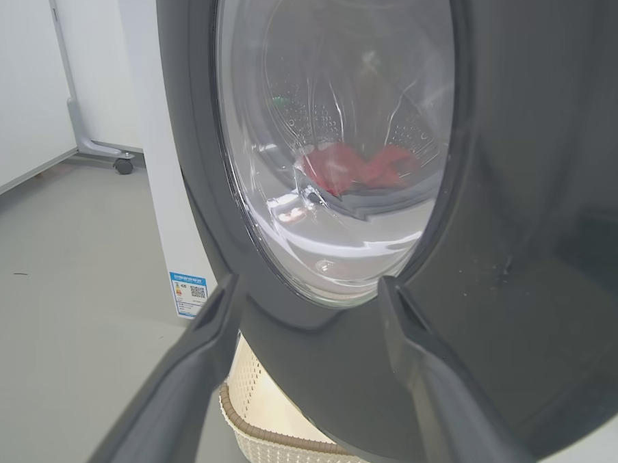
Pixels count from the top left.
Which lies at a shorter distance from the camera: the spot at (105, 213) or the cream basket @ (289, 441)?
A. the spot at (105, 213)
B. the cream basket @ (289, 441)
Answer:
B. the cream basket @ (289, 441)
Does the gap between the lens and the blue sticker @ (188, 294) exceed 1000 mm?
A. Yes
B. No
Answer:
B. No
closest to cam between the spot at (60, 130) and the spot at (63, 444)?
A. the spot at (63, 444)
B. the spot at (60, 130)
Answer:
A. the spot at (63, 444)
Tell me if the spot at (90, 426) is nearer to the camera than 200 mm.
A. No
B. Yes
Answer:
A. No
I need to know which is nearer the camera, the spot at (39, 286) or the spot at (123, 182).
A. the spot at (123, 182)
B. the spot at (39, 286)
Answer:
B. the spot at (39, 286)
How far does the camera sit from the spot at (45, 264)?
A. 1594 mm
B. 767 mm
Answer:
B. 767 mm
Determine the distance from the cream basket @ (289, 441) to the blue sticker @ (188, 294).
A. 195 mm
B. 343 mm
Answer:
B. 343 mm
